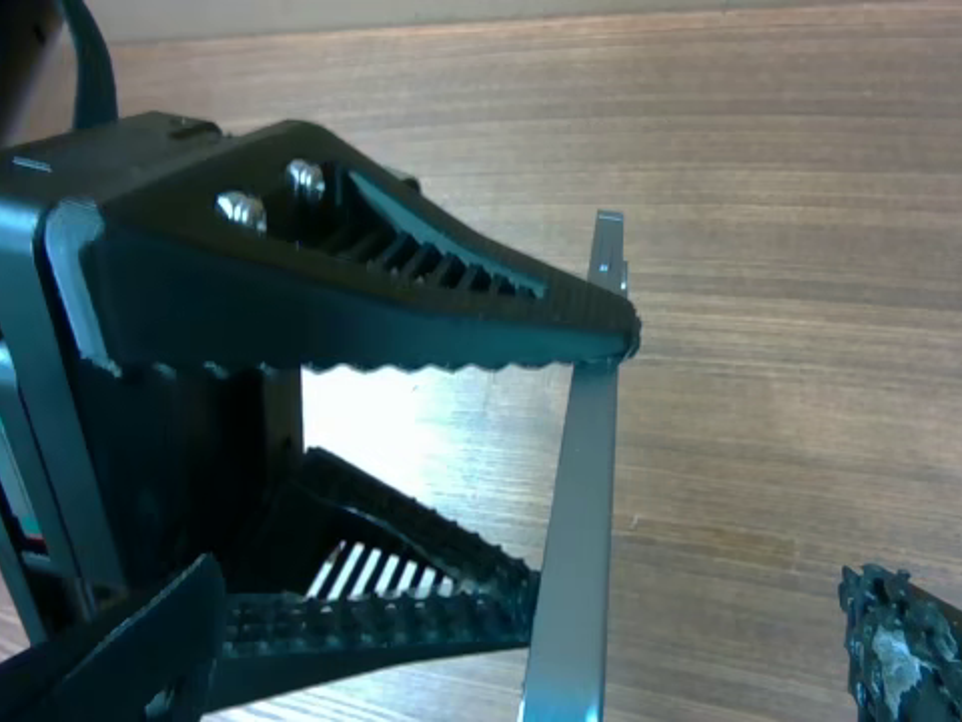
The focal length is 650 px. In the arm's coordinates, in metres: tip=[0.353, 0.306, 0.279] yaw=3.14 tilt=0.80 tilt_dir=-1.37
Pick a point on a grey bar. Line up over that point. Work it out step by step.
Grey bar: pixel (564, 694)
Going straight down, the gripper lands at: (645, 596)
Gap right in the picture ≈ 0.009 m (measured in the arm's xy plane; from this camera angle, the point appears left of the landing spot)
Gap up in the picture ≈ -0.009 m
Picture right, in the arm's axes = (cos(yaw), sin(yaw)) = (cos(3.14), sin(3.14)) = (-1.000, 0.002)
Picture up, in the arm's axes = (-sin(yaw), cos(yaw)) = (-0.002, -1.000)
Move = gap right × picture right + gap up × picture up = 0.009 × (-1.000, 0.002) + (-0.009) × (-0.002, -1.000) = (-0.009, 0.009) m
Target = tip + move = (0.353, 0.306) + (-0.009, 0.009) = (0.344, 0.315) m
Distance to move = √((-0.009)² + 0.009²) = 0.013 m
Lined up to begin with (within 0.02 m)? 0.013 < 0.02, so yes
